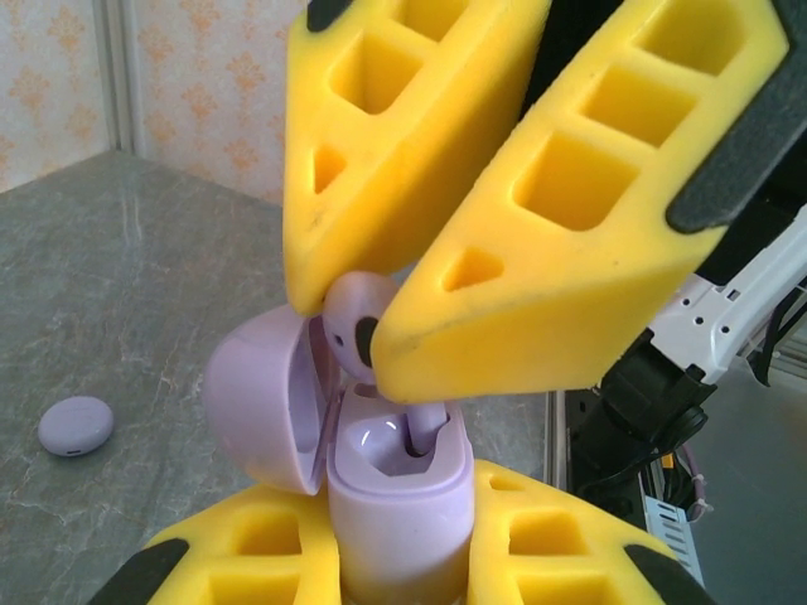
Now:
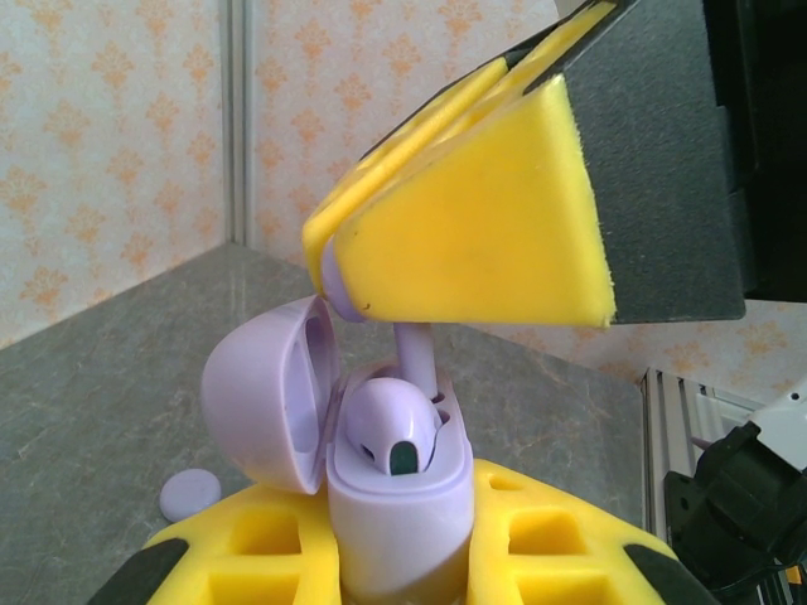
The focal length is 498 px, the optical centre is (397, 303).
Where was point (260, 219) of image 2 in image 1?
[150, 123]
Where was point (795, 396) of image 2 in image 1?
[686, 302]
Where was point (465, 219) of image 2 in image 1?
moved
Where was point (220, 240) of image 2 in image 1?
[102, 145]
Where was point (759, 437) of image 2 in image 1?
[652, 341]
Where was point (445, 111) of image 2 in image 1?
moved
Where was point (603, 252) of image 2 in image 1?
moved
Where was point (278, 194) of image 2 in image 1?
[169, 94]
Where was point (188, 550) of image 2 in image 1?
on the gripper
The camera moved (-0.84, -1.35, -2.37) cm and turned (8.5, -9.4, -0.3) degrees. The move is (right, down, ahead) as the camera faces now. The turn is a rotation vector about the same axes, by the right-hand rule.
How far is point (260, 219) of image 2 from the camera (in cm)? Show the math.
Same point in image 1: (150, 123)
Lens distortion: small
With the camera's turn undone = (150, 123) rotated by (-8.5, 9.4, 0.3) degrees = (253, 210)
Shift in y = 210 - 219 = -9 px, too small to triangulate
Estimated depth ≈ 89.4 cm
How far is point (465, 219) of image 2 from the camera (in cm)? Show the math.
Same point in image 1: it moved, so can't triangulate
Estimated depth ≈ 6.8 cm
